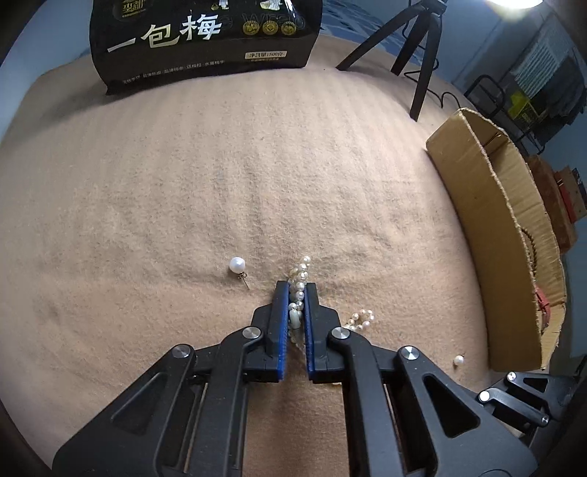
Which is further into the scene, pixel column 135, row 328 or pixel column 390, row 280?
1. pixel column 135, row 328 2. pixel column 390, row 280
2. pixel column 390, row 280

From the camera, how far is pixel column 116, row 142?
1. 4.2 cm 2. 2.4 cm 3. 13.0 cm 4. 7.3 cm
3. 13.0 cm

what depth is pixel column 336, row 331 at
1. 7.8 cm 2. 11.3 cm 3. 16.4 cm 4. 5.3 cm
1. 7.8 cm

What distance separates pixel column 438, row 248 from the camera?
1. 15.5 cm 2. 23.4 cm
1. 15.5 cm

